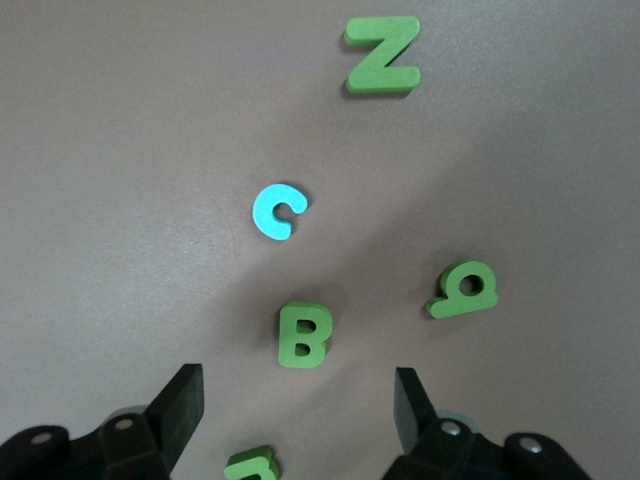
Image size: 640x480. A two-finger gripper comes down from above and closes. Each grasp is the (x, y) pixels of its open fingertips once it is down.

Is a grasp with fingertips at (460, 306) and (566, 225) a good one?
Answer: No

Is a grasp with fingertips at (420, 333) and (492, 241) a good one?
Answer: Yes

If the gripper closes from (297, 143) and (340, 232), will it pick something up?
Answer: No

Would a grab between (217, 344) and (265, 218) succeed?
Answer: No

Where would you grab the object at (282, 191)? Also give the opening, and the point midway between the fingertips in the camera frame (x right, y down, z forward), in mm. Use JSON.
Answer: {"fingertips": [[253, 168], [303, 253]], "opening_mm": 46, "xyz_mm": [-21, -15, 181]}

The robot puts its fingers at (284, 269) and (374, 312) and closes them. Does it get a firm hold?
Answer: No

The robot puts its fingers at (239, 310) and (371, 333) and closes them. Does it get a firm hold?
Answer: Yes

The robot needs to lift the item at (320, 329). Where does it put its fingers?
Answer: [[256, 323], [349, 342]]

